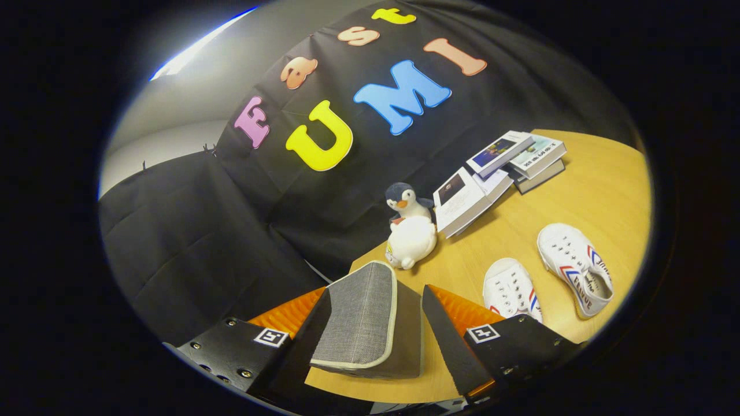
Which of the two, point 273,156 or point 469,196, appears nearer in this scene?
point 469,196

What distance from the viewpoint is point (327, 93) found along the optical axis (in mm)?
690

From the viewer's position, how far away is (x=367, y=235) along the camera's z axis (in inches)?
39.14

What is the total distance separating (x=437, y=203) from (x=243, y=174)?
109.6 centimetres

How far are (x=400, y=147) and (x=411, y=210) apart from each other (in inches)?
13.43

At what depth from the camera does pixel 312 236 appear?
105.9 centimetres

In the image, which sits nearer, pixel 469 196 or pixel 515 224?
pixel 515 224

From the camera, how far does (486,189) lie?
1.550ft

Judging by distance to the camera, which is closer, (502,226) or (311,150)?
(502,226)

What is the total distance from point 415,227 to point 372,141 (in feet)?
1.60

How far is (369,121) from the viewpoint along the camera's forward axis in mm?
728

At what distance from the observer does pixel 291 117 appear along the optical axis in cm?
77.0

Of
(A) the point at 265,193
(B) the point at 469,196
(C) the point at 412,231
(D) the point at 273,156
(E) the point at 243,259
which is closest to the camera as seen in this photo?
(B) the point at 469,196

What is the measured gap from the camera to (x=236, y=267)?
2.362ft

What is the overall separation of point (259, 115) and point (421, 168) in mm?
952

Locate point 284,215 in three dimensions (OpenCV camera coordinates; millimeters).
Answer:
(-537, -1, 1025)

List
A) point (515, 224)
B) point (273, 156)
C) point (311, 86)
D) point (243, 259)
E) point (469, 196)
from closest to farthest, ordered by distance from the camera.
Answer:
point (515, 224) < point (469, 196) < point (311, 86) < point (243, 259) < point (273, 156)

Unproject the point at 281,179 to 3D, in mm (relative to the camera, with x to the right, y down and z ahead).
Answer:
(-514, -221, 929)

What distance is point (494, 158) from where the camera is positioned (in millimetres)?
489

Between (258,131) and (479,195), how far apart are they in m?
1.12

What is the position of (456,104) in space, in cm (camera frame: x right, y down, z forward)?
(34.1, -53.9, 61.6)

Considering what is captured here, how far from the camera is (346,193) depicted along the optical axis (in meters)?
0.91

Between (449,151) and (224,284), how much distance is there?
1236 millimetres
